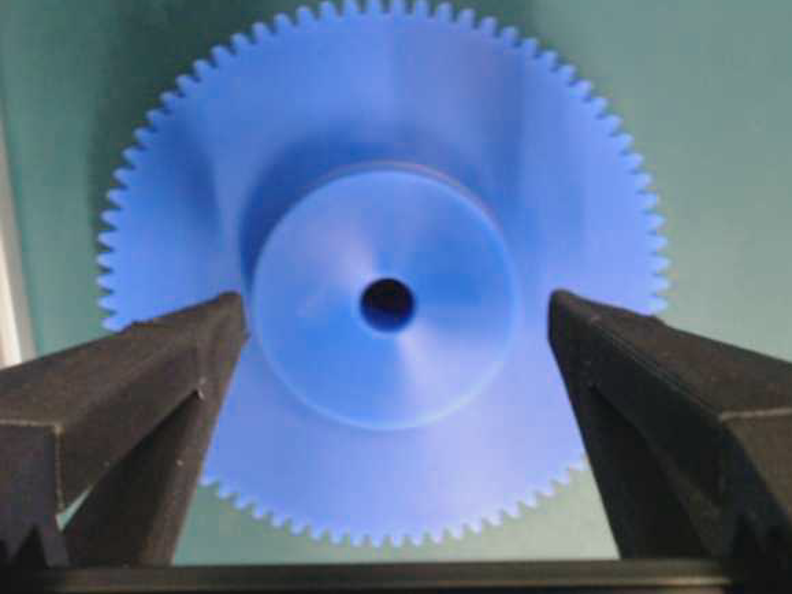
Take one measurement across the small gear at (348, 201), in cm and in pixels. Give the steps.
True span ≈ 13.4 cm
Edges: (243, 35), (535, 496)
Span in the image = √((535 − 243)² + (496 − 35)²) = 546 px
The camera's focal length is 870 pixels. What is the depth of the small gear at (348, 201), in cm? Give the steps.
Depth = focal length × true span / span in the image = 870 × 13.4 / 546 = 21.4 cm
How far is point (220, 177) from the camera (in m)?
0.200
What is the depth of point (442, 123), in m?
0.200
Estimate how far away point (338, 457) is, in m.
0.217
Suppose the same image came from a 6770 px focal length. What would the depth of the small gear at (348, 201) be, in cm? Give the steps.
Depth = focal length × true span / span in the image = 6770 × 13.4 / 546 = 166.2 cm
